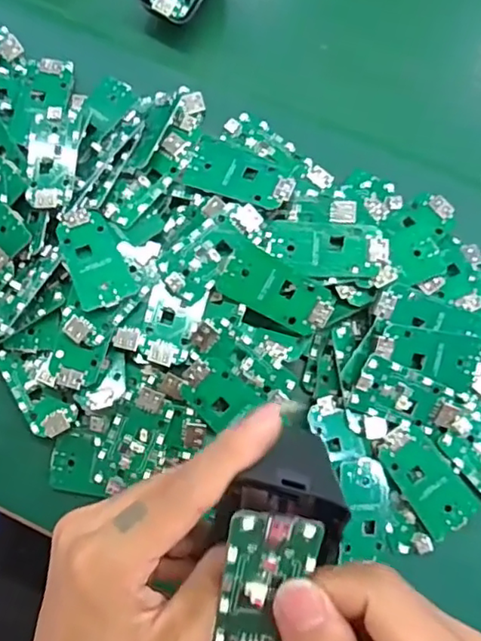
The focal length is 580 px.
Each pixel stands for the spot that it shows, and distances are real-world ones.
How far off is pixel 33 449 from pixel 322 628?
0.193 meters

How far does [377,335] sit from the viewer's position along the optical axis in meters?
0.327

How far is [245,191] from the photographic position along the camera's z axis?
340 mm

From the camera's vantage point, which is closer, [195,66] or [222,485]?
[222,485]

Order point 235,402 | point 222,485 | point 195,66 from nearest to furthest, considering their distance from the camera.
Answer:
point 222,485 < point 235,402 < point 195,66

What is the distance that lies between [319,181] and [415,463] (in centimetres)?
17.0

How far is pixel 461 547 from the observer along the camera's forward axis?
13.08 inches

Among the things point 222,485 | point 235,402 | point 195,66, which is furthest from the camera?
point 195,66

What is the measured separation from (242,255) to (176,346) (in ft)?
0.205

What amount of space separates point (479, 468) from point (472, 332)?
0.076 metres

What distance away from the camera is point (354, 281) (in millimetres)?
334

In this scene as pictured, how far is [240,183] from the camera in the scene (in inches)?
13.51

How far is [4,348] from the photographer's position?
328 millimetres

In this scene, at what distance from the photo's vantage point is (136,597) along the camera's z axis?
0.192m

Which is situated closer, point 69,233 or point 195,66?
point 69,233

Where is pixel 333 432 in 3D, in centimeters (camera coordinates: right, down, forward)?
(5.1, 6.3, 32.9)

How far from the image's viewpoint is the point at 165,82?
16.19 inches

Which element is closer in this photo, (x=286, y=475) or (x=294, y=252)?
(x=286, y=475)

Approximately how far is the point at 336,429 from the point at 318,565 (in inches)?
5.04

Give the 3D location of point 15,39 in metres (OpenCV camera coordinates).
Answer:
(-0.150, -0.186, 0.377)

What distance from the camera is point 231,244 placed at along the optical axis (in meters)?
0.333

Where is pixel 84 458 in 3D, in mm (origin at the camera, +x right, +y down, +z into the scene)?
(-90, 80, 323)

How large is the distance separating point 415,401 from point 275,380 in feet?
0.259
